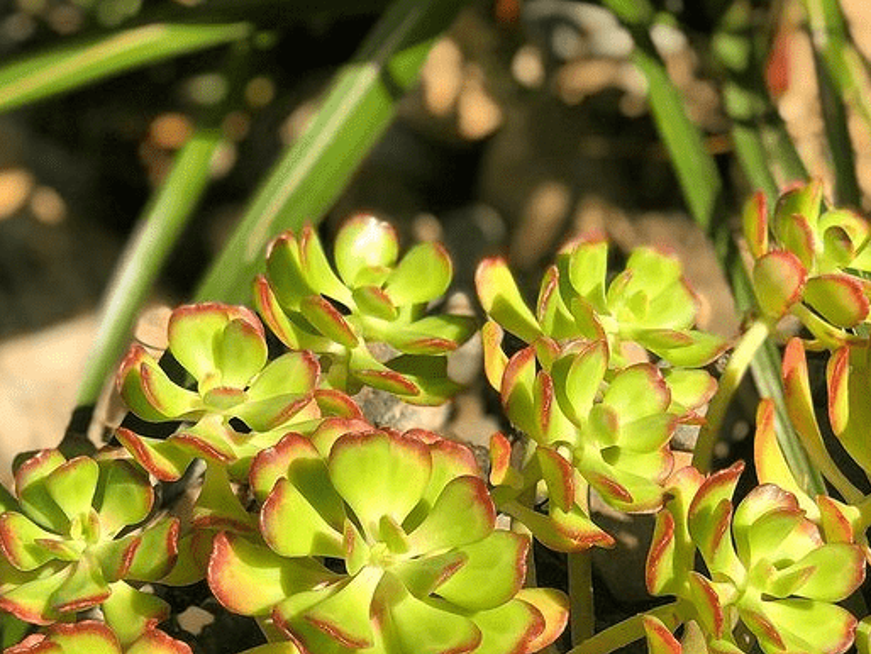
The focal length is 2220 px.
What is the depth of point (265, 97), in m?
0.706
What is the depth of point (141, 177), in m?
0.729
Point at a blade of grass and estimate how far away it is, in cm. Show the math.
Location: (158, 232)
Opposite edges: (80, 402), (246, 43)
Apparent span = √((246 - 80)² + (402 - 43)²) = 396 px
True span ≈ 10.2 cm
Distance = focal length · true span / apparent span = 2220 · 10.2 / 396 = 57.2 cm
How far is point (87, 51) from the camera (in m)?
0.571
